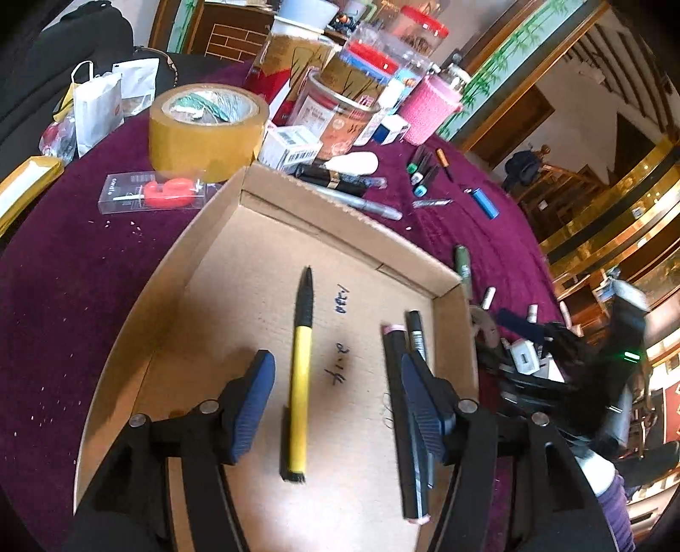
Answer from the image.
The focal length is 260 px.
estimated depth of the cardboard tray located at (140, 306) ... 3.6 in
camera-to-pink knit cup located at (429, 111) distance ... 14.7 in
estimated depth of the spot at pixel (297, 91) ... 9.0 in
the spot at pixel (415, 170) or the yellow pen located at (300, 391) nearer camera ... the yellow pen located at (300, 391)
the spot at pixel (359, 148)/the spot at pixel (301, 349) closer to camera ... the spot at pixel (301, 349)
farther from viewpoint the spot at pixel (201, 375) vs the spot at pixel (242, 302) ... the spot at pixel (242, 302)
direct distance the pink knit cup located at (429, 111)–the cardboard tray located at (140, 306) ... 19.6 in
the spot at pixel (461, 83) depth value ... 12.8 in
